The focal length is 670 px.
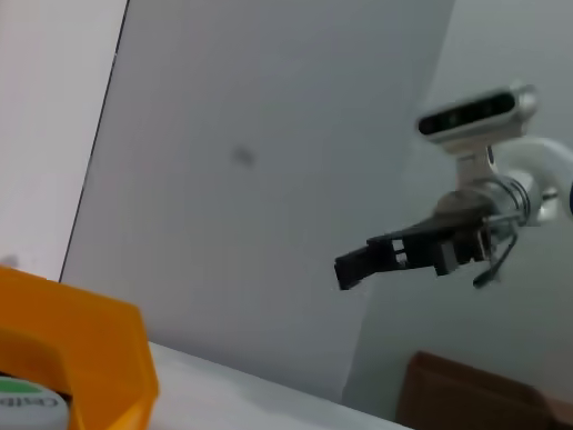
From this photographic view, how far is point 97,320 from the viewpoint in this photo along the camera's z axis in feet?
1.732

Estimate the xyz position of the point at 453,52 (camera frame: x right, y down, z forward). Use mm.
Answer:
(597, -582, 2491)

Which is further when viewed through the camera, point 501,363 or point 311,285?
point 501,363

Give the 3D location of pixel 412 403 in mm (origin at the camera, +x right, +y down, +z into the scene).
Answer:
(479, 722, 2606)

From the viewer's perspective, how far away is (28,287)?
1.742 ft

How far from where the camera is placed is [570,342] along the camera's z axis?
274.5 cm

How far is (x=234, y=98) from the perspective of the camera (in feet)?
2.827

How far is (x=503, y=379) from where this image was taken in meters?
2.773

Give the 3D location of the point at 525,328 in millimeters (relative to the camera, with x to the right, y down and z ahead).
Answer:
(949, 452, 2755)

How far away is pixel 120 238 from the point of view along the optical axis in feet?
2.904

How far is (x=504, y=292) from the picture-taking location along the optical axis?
9.009 ft

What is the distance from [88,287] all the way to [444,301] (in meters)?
2.101

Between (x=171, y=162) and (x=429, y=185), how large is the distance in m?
1.878

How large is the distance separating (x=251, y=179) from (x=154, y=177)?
12.7 centimetres

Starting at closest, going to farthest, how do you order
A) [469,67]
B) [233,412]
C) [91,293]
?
1. [91,293]
2. [233,412]
3. [469,67]

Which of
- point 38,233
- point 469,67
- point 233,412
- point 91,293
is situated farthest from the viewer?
point 469,67

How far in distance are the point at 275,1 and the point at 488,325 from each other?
2202 millimetres

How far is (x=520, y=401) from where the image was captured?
8.583 feet

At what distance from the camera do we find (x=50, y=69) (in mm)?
727

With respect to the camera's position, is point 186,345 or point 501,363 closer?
point 186,345

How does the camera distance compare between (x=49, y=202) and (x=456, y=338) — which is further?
(x=456, y=338)

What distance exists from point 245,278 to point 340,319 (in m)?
0.133

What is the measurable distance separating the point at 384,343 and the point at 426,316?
20.6cm
